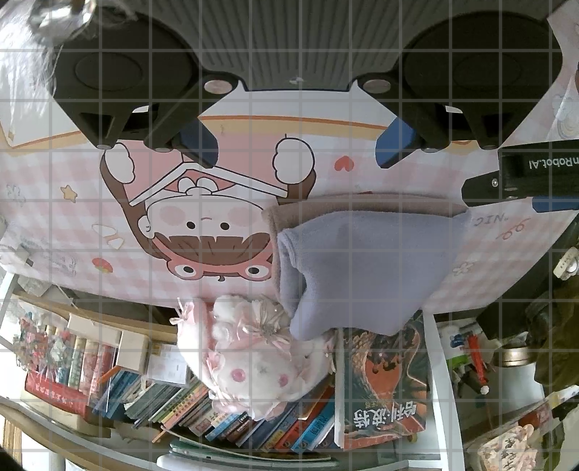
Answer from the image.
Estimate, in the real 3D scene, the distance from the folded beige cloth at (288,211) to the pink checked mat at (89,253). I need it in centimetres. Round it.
30 centimetres.
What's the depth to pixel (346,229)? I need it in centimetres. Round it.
21 centimetres.
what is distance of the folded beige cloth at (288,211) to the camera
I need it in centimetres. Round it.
23 centimetres.
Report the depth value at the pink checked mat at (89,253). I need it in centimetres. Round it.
30 centimetres.
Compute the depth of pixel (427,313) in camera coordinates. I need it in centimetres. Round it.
47 centimetres.
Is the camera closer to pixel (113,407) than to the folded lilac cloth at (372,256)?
No.
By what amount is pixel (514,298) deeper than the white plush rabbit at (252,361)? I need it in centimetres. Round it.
11 centimetres.
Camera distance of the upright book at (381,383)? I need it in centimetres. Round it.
36 centimetres.
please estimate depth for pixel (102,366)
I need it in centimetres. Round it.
37 centimetres.
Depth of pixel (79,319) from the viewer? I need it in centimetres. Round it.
37 centimetres.
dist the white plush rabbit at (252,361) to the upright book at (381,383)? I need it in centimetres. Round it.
20 centimetres.
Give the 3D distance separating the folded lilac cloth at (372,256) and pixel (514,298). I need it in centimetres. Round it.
46 centimetres.
